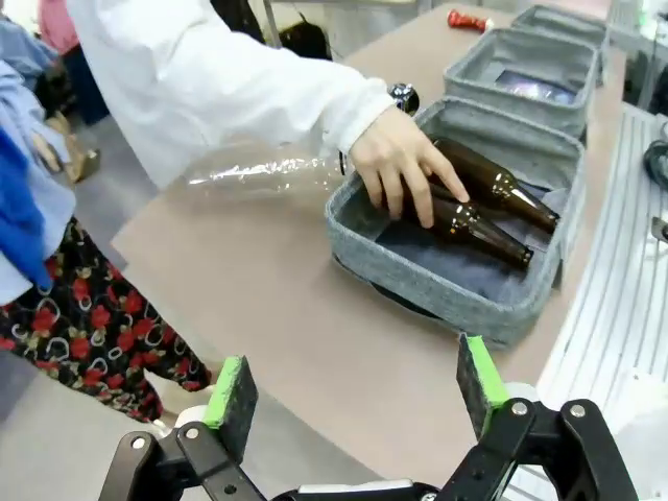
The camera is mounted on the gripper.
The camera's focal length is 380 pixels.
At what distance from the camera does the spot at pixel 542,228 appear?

403 millimetres.

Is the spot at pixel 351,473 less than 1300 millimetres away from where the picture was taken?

Yep.

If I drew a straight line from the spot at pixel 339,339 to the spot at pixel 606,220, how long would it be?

564 millimetres.

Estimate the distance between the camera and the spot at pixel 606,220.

580 millimetres.

